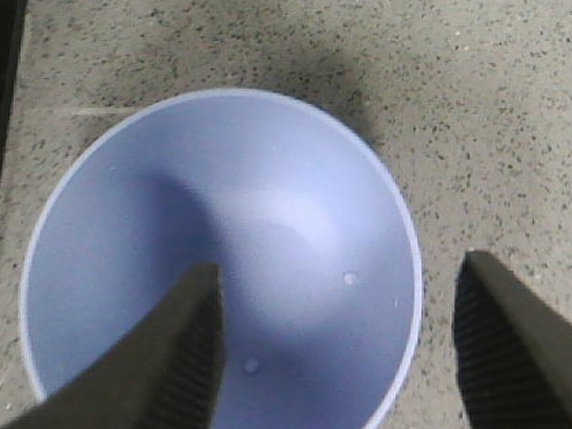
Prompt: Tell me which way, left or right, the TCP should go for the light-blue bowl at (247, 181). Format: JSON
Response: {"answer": "left"}

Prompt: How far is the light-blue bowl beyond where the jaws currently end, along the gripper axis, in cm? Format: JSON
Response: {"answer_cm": 16.9}

